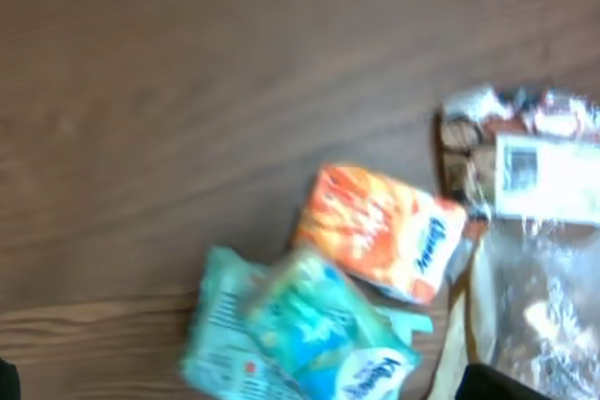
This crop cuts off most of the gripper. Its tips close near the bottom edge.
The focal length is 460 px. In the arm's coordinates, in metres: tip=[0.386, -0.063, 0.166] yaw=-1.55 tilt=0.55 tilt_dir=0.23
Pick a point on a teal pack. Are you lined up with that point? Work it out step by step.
Teal pack: at (302, 339)
Where the gripper would land: (262, 315)
Error right in the picture ≈ 0.018 m
Error up in the picture ≈ -0.010 m
Picture right, in the arm's axes = (cos(yaw), sin(yaw)) = (cos(-1.55), sin(-1.55)) = (0.021, -1.000)
Picture up, in the arm's axes = (-sin(yaw), cos(yaw)) = (1.000, 0.021)
Move = error right × picture right + error up × picture up = 0.018 × (0.021, -1.000) + (-0.010) × (1.000, 0.021) = (-0.010, -0.018) m
Goal = tip + move = (0.386, -0.063) + (-0.010, -0.018) = (0.376, -0.081) m
Distance to move = √((-0.010)² + (-0.018)²) = 0.021 m
Lined up (within 0.02 m)? 0.021 ≥ 0.02, so no
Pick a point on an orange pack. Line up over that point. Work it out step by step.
Orange pack: at (380, 233)
Where the gripper would land: (262, 315)
Error right in the picture ≈ 0.058 m
Error up in the picture ≈ 0.039 m
Picture right, in the arm's axes = (cos(yaw), sin(yaw)) = (cos(-1.55), sin(-1.55)) = (0.021, -1.000)
Picture up, in the arm's axes = (-sin(yaw), cos(yaw)) = (1.000, 0.021)
Move = error right × picture right + error up × picture up = 0.058 × (0.021, -1.000) + 0.039 × (1.000, 0.021) = (0.040, -0.057) m
Goal = tip + move = (0.386, -0.063) + (0.040, -0.057) = (0.426, -0.120) m
Distance to move = √(0.040² + (-0.057)²) = 0.070 m
Lined up before the move (within 0.02 m)? 0.070 ≥ 0.02, so no
